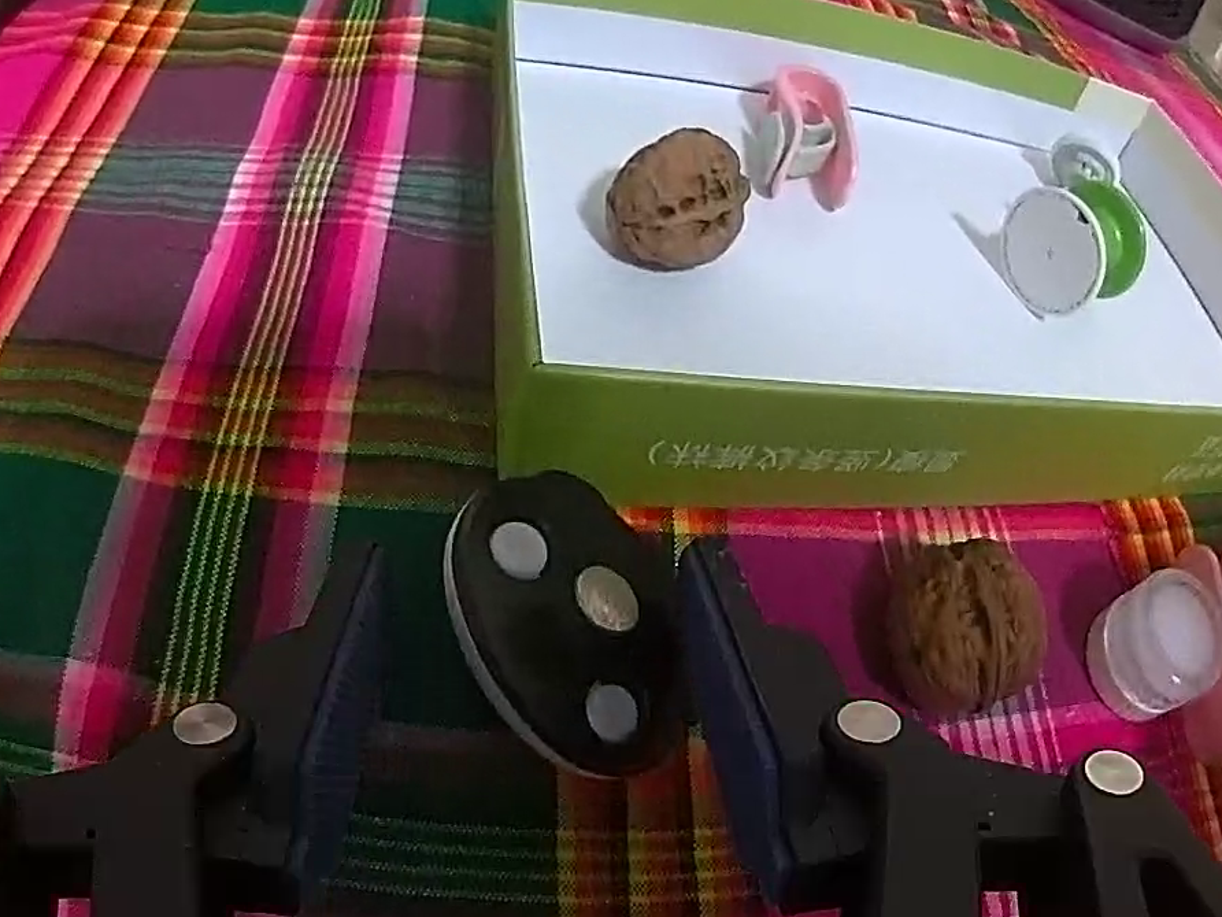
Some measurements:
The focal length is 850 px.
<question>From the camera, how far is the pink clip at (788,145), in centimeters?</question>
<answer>It's 20.1cm away.</answer>
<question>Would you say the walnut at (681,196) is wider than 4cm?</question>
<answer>no</answer>
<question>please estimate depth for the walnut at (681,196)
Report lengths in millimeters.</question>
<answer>164mm or so.</answer>
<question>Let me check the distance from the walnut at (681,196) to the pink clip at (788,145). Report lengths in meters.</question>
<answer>Around 0.055m.</answer>
